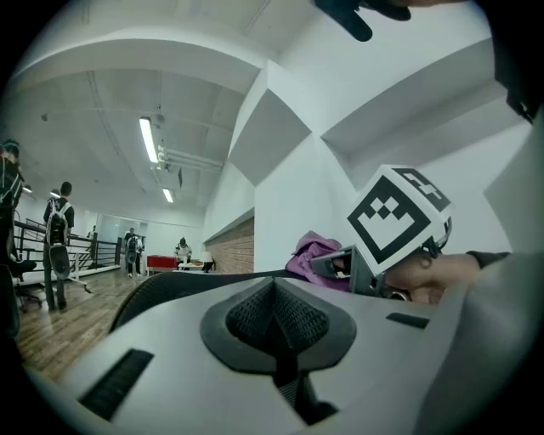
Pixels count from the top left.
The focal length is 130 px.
Checking: how far is the spot at (189, 308) from my camera right now? A rough figure will do. Answer in a sentence.
Answer: The spot at (189, 308) lies at roughly 61mm from the camera.
In this picture, how far from the camera is the spot at (248, 236)? A rough figure will do. Answer in a sentence.
Answer: The spot at (248, 236) appears at a camera distance of 1198mm.
How far from the camera would you say the spot at (223, 160) is? A rough figure will do. Answer in a sentence.
Answer: The camera sees the spot at (223, 160) at a depth of 2502mm.
